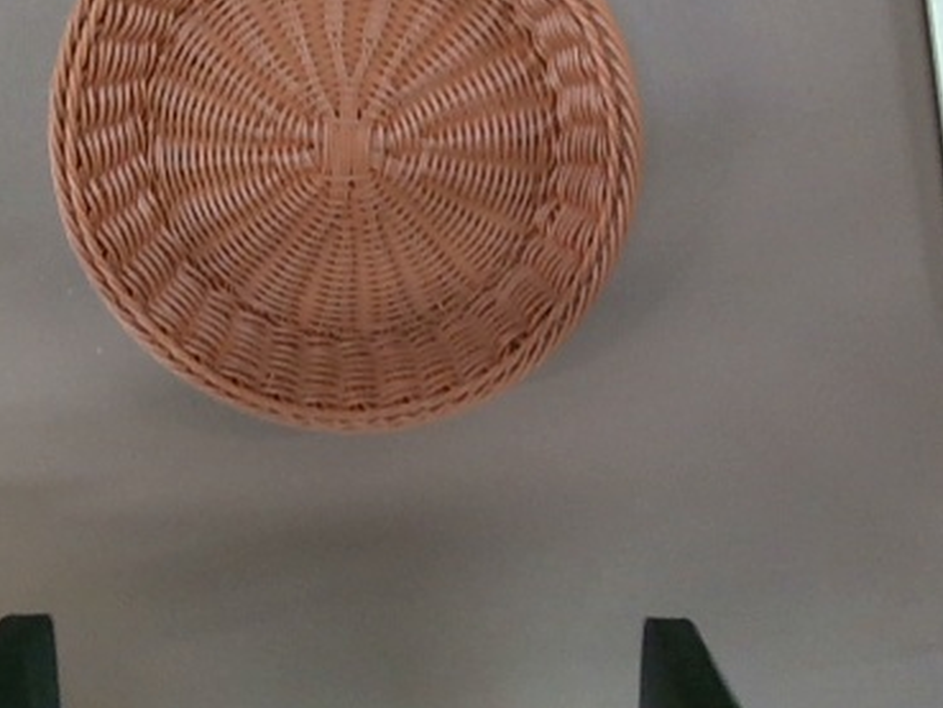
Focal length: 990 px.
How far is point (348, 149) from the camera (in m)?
0.533
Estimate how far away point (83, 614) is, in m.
0.640
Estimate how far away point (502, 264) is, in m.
0.546
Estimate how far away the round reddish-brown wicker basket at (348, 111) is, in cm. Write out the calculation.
Physical span ≈ 28.6 cm
Opposite edges: (52, 134), (637, 134)
Apparent span = 637 - 52 = 585 px
Distance = focal length × physical span / apparent span = 990 × 28.6 / 585 = 48.4 cm
